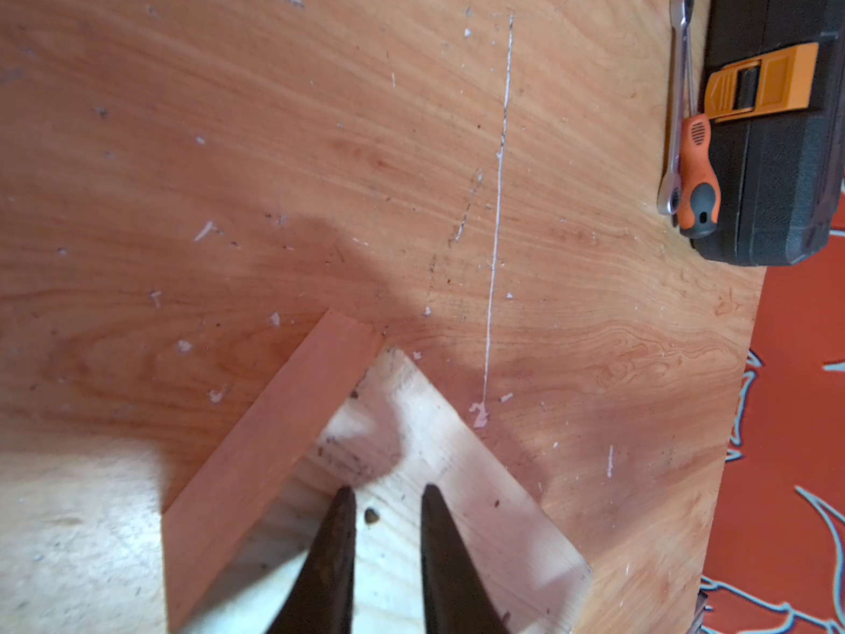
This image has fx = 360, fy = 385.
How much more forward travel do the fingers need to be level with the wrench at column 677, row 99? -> The along-axis distance from the fingertips to the wrench at column 677, row 99 works out to 8.9 in.
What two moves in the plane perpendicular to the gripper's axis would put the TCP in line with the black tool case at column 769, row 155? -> In gripper coordinates, pointing the fingers straight at the black tool case at column 769, row 155 calls for a shift of 11.0 in right and 2.2 in up.
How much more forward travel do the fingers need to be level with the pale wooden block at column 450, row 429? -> The along-axis distance from the fingertips to the pale wooden block at column 450, row 429 works out to 0.8 in.
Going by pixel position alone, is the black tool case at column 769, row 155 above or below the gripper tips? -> In the shot, the black tool case at column 769, row 155 is above the gripper tips.
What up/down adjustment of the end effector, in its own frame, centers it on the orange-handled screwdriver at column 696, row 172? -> In the gripper's own frame, the vertical correction needed to align with the orange-handled screwdriver at column 696, row 172 is 1.8 in up.
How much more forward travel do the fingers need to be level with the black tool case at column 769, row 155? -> The along-axis distance from the fingertips to the black tool case at column 769, row 155 works out to 8.5 in.
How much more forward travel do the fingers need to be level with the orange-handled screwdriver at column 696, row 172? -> The along-axis distance from the fingertips to the orange-handled screwdriver at column 696, row 172 works out to 8.4 in.
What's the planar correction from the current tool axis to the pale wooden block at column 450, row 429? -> The end effector points straight at the pale wooden block at column 450, row 429 after shifting 0.8 in right and 0.2 in up.
